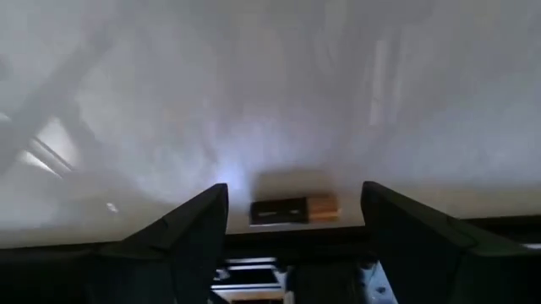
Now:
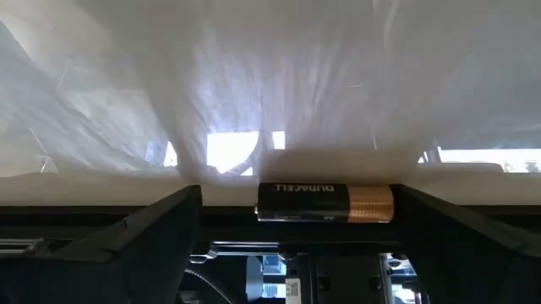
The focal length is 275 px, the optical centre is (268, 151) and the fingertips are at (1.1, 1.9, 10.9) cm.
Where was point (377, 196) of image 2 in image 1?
[326, 202]
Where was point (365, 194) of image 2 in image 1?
[318, 202]
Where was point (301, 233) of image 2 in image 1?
[287, 246]
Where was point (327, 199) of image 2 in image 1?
[295, 208]
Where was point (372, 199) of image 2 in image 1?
[323, 205]
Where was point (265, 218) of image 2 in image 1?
[255, 224]
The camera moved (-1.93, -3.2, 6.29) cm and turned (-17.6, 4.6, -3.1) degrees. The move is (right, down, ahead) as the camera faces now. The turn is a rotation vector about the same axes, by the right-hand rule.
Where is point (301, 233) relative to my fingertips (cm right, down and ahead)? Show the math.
Same point in image 1: (287, 246)
Lens distortion: small
With the camera's turn undone = (287, 246) rotated by (17.6, -4.6, 3.1) degrees = (262, 158)
Disparity in y = 158 - 233 = -75 px
Pixels from centre = 158 - 151 = 7 px
Depth = (focal length × move down - pixels from centre × move ahead) / disparity = (275 × (-3.2) - 7 × 6.29) / (-75) = (-880 - 44.03) / (-75) = -924.03 / (-75) = 12.3 cm
Right of the camera = (x - centre x) × depth / focal length = (301 - 268) × 12.3 / 275 = 1.5 cm
Down from the camera = (y - centre y) × depth / focal length = (233 - 151) × 12.3 / 275 = 3.7 cm
Offset = (right, down, depth) - fingertips = (1.5, 3.7, 12.3) - (1.1, 1.9, 10.9) = (0.4, 1.8, 1.4) cm
Between the fingers? no
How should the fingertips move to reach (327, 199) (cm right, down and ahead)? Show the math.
Same point in image 1: (295, 208)
Lens distortion: small
With the camera's turn undone = (295, 208) rotated by (17.6, -4.6, 3.1) degrees = (272, 123)
Disparity in y = 123 - 199 = -76 px
Pixels from centre = 123 - 151 = -28 px
Depth = (focal length × move down - pixels from centre × move ahead) / disparity = (275 × (-3.2) - (-28) × 6.29) / (-76) = (-880 - (-176.12)) / (-76) = -703.88 / (-76) = 9.3 cm
Right of the camera = (x - centre x) × depth / focal length = (327 - 268) × 9.3 / 275 = 2.0 cm
Down from the camera = (y - centre y) × depth / focal length = (199 - 151) × 9.3 / 275 = 1.6 cm
Offset = (right, down, depth) - fingertips = (2.0, 1.6, 9.3) - (1.1, 1.9, 10.9) = (0.9, -0.3, -1.6) cm
Between the fingers? yes
